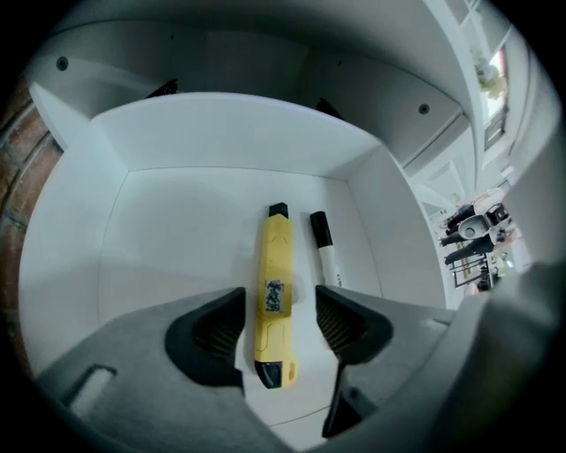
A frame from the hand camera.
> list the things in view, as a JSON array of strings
["white drawer", "yellow utility knife", "black-capped white marker", "gripper fingers", "brick surface"]
> What's the depth of the yellow utility knife @ (276, 283) in this frame?
10.0 cm.
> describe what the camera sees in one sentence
A gripper is reaching into an open white drawer that holds a yellow utility knife and a white marker with a black cap.
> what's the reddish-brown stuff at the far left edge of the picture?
bricks
> From where the camera stands, is the spot at pixel (344, 245) or the open white drawer @ (177, 221) closer?
That's the open white drawer @ (177, 221).
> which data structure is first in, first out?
a queue
> Range to the spot at pixel (219, 294)?
Somewhere near 7.7 cm.
> Let me know the depth of the black-capped white marker @ (325, 252).
It's about 13.2 cm away.
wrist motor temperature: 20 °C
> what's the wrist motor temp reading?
The wrist motor is at 20 °C.
